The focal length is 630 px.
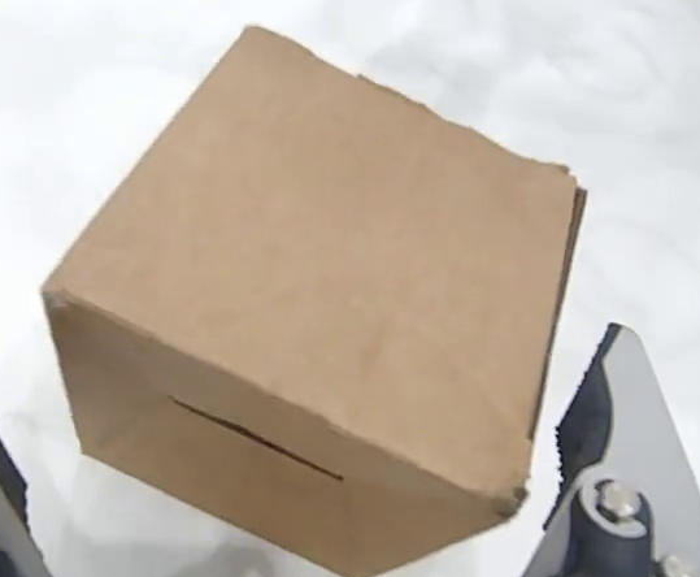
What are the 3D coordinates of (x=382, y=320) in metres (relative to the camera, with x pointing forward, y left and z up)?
(0.098, -0.005, -0.005)

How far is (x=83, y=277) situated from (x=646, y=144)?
0.932 ft

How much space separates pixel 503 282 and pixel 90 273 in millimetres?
68

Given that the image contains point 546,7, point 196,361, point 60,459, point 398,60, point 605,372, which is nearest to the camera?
point 196,361

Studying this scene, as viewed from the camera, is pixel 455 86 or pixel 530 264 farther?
pixel 455 86

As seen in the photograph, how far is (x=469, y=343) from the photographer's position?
0.334 ft

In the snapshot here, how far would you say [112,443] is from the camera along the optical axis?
0.13 metres

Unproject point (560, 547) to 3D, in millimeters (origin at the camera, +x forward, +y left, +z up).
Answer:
(86, -28, -35)

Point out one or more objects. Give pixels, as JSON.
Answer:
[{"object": "thin slit", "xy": [259, 439]}]

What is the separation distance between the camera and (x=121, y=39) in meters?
0.24

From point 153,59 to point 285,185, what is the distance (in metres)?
0.16

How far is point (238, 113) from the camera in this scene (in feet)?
0.38

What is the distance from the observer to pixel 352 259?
0.10 meters

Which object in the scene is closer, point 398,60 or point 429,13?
point 398,60

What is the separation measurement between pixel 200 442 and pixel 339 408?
3.8 centimetres

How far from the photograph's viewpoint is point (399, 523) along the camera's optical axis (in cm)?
10.8

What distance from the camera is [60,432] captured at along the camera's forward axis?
151 millimetres

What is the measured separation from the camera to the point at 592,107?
304 millimetres
